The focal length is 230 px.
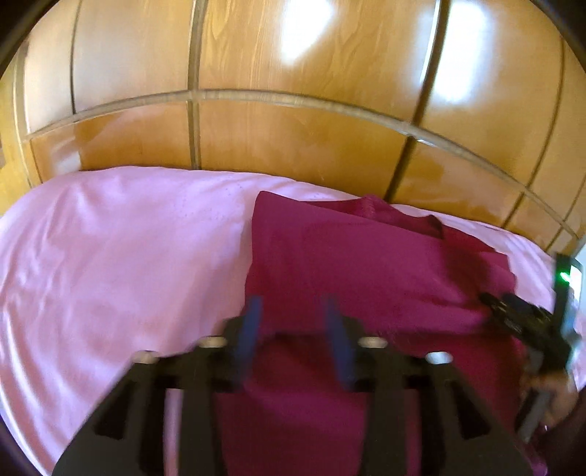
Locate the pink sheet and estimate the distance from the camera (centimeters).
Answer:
(110,275), 16.9 centimeters

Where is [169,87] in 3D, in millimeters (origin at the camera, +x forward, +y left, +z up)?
(280, 223, 278)

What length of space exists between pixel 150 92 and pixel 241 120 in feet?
0.650

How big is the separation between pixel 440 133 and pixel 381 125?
11.5 cm

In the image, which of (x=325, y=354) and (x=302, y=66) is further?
(x=302, y=66)

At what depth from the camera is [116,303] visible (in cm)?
15.1

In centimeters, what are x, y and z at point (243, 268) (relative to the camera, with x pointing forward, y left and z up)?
(20.6, 4.7, -2.3)

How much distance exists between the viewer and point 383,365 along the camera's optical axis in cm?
6.5

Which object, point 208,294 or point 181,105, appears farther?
point 181,105

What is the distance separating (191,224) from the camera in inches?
9.29

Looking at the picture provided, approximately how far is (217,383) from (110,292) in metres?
0.176

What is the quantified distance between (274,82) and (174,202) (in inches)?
9.36

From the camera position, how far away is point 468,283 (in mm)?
194

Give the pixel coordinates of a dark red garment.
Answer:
[366, 264]

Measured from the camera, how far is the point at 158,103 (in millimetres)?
297

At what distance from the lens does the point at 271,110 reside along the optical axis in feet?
1.049

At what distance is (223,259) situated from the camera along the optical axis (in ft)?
0.687

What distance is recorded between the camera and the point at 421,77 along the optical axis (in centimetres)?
24.7
